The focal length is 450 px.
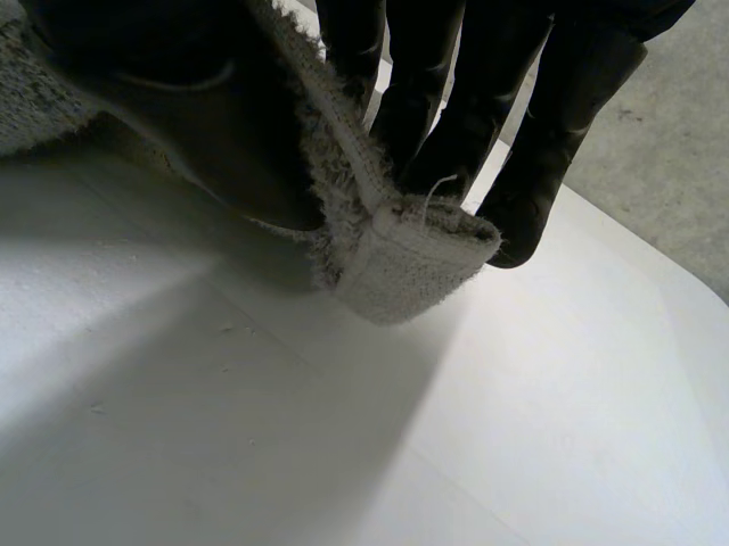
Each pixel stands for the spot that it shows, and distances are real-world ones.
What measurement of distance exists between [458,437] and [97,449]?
11.2 centimetres

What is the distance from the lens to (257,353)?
14.1 cm

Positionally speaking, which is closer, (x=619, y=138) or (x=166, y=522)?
(x=166, y=522)

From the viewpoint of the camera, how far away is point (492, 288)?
251 mm

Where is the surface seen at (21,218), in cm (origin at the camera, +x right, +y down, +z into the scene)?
(-10.0, -1.5, 13.1)

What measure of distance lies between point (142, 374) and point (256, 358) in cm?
3.3

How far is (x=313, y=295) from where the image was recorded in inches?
6.83

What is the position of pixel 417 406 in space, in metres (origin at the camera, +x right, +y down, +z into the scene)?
(0.020, 0.049, 0.159)

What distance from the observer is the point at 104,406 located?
10.7 cm

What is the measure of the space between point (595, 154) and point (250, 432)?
592mm

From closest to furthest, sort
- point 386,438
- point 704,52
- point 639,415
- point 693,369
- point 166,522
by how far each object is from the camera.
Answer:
point 166,522 → point 386,438 → point 639,415 → point 693,369 → point 704,52

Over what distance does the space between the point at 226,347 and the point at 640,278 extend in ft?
1.39

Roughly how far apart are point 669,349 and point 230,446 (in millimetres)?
330

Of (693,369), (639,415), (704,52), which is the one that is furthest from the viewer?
(704,52)

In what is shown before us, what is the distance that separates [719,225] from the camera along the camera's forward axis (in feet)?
1.79

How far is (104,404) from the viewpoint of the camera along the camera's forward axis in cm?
10.7

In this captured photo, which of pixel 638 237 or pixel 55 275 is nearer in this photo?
pixel 55 275

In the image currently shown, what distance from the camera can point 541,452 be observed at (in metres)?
0.17

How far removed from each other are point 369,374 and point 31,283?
4.13 inches

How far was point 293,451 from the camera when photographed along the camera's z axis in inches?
4.85

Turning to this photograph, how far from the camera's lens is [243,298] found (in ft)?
0.50

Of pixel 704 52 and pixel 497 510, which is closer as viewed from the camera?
pixel 497 510

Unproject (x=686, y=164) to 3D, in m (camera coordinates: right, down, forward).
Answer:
(0.393, -0.127, 0.536)
